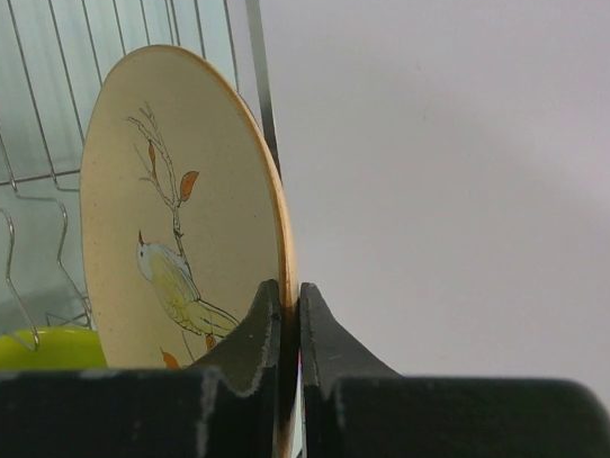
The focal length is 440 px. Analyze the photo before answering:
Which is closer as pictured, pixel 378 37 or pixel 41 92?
pixel 41 92

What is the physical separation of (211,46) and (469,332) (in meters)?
0.451

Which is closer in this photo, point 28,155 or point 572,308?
point 28,155

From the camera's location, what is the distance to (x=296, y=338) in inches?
3.69

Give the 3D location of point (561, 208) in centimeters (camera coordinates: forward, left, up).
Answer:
(43.9, -25.4, 2.0)

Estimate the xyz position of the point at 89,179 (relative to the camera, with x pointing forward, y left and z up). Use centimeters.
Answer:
(23.8, 11.8, 2.7)

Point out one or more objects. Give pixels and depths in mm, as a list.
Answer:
- beige plate (173, 214): 198 mm

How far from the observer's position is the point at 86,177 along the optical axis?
23.9cm

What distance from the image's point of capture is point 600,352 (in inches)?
18.51

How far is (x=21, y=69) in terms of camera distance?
313 mm

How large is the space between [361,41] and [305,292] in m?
0.406

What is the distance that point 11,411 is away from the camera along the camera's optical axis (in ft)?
0.104

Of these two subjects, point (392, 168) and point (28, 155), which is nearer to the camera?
point (28, 155)

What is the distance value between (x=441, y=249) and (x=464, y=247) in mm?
25

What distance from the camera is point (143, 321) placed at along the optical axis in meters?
0.225

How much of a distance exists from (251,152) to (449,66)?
14.06 inches

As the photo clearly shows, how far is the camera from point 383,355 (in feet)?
1.971

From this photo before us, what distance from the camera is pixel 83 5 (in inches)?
13.96
